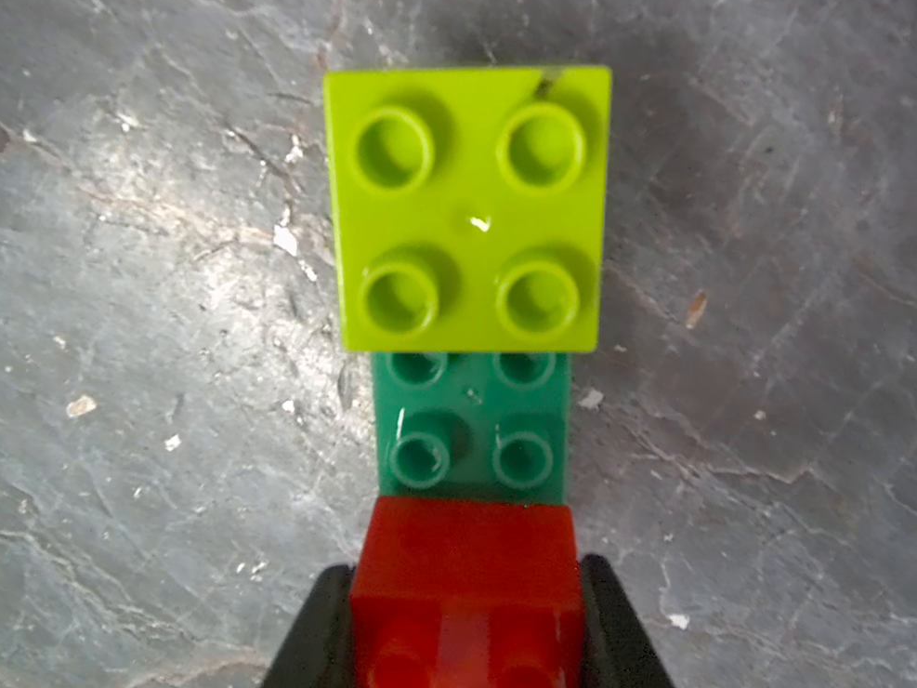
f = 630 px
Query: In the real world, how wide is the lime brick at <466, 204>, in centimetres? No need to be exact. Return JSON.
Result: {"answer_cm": 3}
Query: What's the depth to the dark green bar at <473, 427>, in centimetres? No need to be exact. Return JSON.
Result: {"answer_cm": 9}
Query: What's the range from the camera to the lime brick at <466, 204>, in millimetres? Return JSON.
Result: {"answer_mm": 78}
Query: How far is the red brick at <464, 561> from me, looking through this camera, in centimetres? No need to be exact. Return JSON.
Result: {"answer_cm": 9}
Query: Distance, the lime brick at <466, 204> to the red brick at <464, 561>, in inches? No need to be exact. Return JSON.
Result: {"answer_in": 2}
